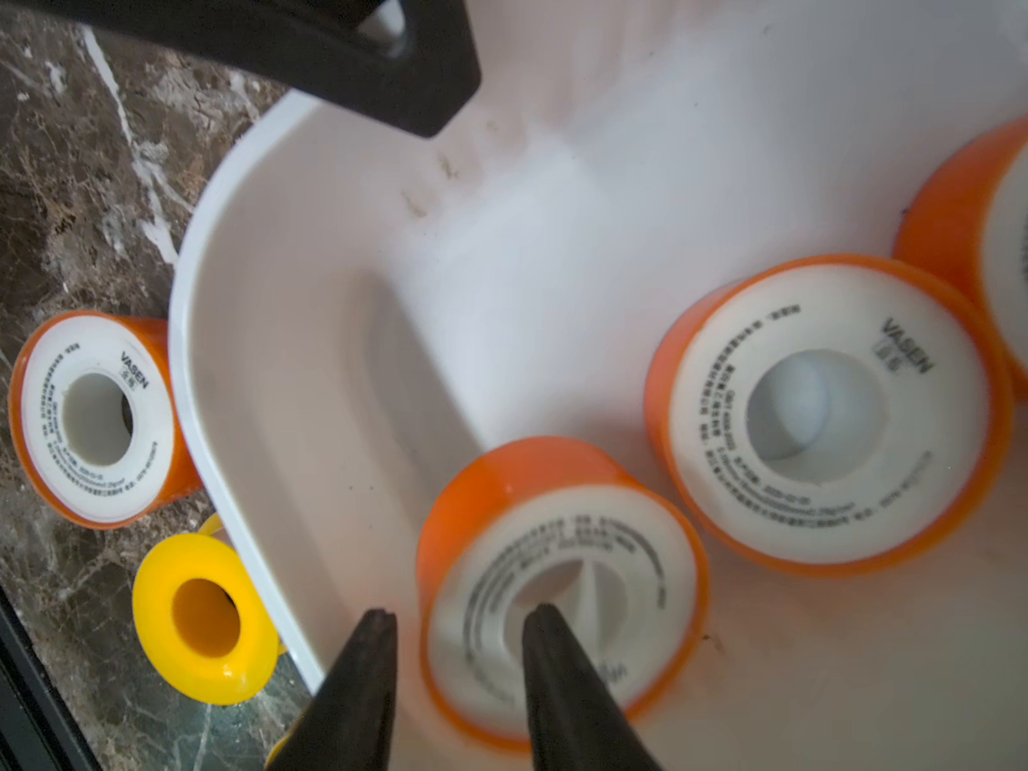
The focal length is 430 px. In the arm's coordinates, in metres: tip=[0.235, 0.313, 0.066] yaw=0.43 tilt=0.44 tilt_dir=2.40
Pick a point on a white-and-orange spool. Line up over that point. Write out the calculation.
White-and-orange spool: at (831, 408)
Where the gripper would land: (463, 624)
Offset right in the image ≈ 0.096 m
Offset up in the image ≈ 0.043 m
Image right, in the arm's axes = (cos(yaw), sin(yaw)) = (cos(0.43), sin(0.43)) = (0.909, 0.417)
Image up, in the arm's axes = (-sin(yaw), cos(yaw)) = (-0.417, 0.909)
Move = offset right · image right + offset up · image up = 0.096 · (0.909, 0.417) + 0.043 · (-0.417, 0.909) = (0.069, 0.079) m
New position = tip + move = (0.235, 0.313) + (0.069, 0.079) = (0.304, 0.392) m
Length of the move = √(0.069² + 0.079²) = 0.105 m
Lined up before the move (within 0.02 m)? 0.105 ≥ 0.02, so no
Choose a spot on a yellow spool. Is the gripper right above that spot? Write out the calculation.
Yellow spool: at (206, 630)
Where the gripper would land: (463, 624)
Offset right in the image ≈ -0.101 m
Offset up in the image ≈ -0.036 m
Image right, in the arm's axes = (cos(yaw), sin(yaw)) = (cos(0.43), sin(0.43)) = (0.909, 0.417)
Image up, in the arm's axes = (-sin(yaw), cos(yaw)) = (-0.417, 0.909)
Move = offset right · image right + offset up · image up = -0.101 · (0.909, 0.417) + (-0.036) · (-0.417, 0.909) = (-0.077, -0.075) m
New position = tip + move = (0.235, 0.313) + (-0.077, -0.075) = (0.158, 0.238) m
Length of the move = √((-0.077)² + (-0.075)²) = 0.107 m
Lined up (within 0.02 m)? 0.107 ≥ 0.02, so no
